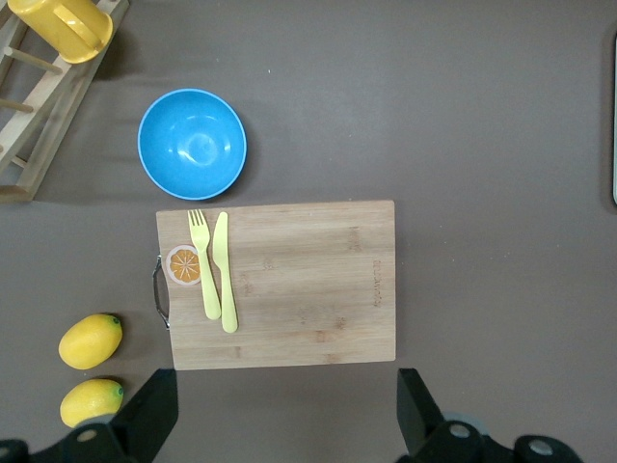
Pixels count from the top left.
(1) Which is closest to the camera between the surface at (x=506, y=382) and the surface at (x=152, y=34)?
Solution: the surface at (x=152, y=34)
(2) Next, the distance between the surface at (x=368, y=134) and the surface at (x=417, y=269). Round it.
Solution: approx. 21 centimetres
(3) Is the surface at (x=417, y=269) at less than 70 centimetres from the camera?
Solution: yes
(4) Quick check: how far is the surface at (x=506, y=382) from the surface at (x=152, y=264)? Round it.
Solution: approx. 56 centimetres
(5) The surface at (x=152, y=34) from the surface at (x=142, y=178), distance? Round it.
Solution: approx. 19 centimetres
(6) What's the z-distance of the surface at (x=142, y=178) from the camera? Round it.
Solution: approx. 52 centimetres
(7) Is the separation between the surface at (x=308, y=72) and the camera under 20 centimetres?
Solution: no
